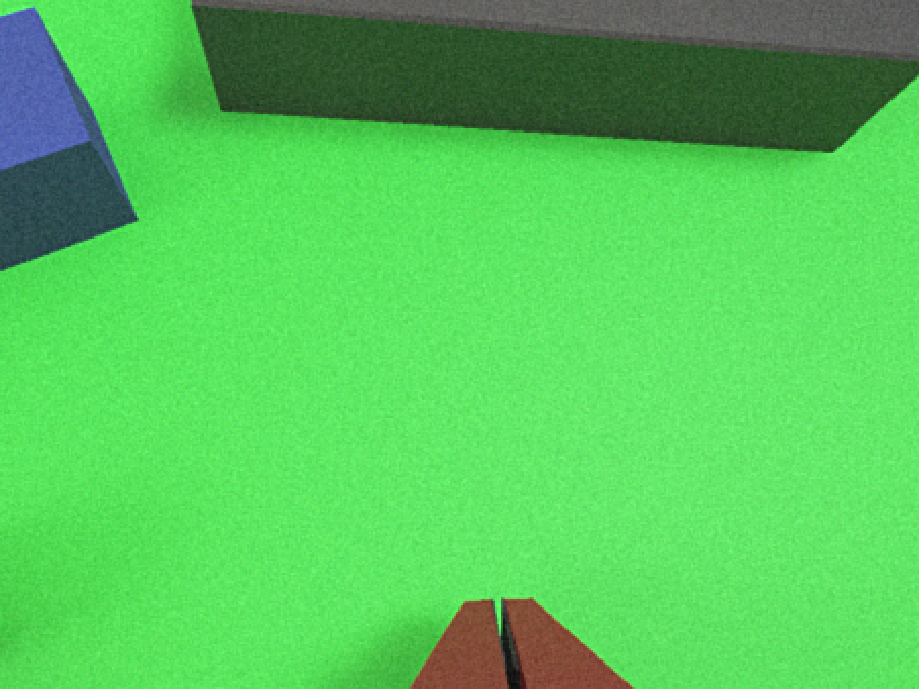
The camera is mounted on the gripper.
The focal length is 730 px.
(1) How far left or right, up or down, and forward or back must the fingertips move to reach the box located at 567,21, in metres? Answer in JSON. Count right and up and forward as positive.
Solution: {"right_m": 0.014, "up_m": 0.097, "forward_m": 0.044}
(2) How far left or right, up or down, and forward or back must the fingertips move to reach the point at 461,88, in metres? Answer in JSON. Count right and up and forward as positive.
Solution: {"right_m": -0.004, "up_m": 0.087, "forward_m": 0.056}
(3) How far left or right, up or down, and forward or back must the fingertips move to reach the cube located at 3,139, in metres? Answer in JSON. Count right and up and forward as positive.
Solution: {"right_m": -0.081, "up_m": 0.076, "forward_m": 0.026}
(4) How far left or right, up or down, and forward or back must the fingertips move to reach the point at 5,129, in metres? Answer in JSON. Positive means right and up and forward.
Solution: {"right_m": -0.081, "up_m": 0.078, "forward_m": 0.027}
